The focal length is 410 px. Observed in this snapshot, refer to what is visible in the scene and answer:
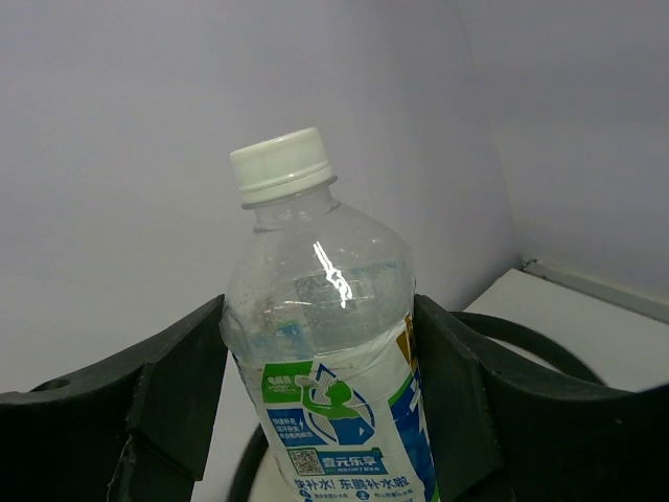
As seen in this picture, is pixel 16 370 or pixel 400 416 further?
pixel 16 370

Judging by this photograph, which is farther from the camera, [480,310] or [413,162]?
[480,310]

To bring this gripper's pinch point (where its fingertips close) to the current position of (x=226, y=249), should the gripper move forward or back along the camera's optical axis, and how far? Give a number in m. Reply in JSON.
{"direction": "forward", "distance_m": 0.268}

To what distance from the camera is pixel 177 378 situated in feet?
0.318

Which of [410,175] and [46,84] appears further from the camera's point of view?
[410,175]

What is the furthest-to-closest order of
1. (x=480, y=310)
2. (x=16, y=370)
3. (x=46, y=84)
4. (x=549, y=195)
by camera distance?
(x=480, y=310) → (x=549, y=195) → (x=16, y=370) → (x=46, y=84)

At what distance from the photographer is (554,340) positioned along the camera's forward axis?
492 mm

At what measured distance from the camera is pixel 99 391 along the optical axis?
7.0 centimetres

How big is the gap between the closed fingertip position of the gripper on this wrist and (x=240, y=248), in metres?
0.291

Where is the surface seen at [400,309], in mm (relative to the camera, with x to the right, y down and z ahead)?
(19, 16, 121)

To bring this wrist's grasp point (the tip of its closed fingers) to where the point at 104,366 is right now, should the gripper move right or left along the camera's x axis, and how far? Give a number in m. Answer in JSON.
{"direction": "left", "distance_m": 0.044}

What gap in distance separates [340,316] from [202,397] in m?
0.044

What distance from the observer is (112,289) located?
0.377m

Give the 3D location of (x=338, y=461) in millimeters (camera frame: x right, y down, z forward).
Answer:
(1, 64, 127)

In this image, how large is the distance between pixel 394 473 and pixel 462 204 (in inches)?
18.38

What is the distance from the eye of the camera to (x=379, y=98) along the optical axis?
45.2cm

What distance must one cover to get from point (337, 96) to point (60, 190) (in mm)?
271

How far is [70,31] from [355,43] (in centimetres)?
25.4

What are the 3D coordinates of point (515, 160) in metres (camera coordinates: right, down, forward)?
(0.231, -0.120, 0.530)

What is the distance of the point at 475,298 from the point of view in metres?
0.610

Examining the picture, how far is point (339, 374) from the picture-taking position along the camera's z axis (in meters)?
0.114

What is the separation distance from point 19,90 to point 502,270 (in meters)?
0.598

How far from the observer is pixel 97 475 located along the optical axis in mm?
66

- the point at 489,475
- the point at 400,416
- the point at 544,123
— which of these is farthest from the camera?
the point at 544,123

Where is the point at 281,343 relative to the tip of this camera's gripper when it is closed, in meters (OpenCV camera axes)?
(-0.010, 0.006, -0.033)

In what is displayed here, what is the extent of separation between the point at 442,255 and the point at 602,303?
201mm

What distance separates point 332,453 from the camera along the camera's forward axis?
0.126 metres
